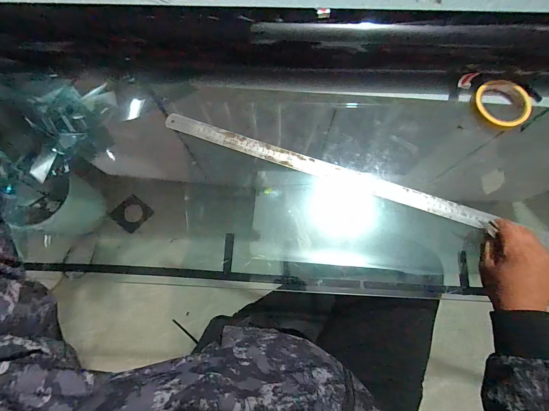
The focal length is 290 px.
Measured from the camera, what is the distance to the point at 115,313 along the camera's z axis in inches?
44.90

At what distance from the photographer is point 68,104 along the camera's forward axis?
51.8 cm

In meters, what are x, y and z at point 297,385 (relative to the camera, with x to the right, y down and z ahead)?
(0.024, 0.184, 0.291)

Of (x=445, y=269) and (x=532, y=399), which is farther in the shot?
(x=445, y=269)

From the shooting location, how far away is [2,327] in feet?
0.94

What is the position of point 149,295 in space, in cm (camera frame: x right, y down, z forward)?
(-49.7, 36.0, 115.3)

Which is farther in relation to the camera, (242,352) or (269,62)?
(269,62)

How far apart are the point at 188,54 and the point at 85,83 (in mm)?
193

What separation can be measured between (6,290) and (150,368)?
0.18m

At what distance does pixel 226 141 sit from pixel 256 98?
0.10m

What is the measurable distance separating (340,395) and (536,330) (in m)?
0.28

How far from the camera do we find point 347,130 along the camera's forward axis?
1.667 feet

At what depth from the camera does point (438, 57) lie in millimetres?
478

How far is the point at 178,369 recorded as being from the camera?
279 mm

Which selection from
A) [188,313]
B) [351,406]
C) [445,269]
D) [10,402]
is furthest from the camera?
[188,313]

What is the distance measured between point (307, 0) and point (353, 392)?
0.69 meters

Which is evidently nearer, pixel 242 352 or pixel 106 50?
pixel 242 352

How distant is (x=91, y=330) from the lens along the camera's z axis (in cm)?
111.5

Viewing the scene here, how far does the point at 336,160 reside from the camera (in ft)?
1.63

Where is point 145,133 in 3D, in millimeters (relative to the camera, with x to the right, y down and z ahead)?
(-235, -131, 530)

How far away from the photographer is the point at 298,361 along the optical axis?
1.144 feet

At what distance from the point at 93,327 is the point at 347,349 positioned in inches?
41.19

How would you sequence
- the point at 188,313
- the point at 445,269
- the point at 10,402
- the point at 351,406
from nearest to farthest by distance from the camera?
the point at 10,402
the point at 351,406
the point at 445,269
the point at 188,313
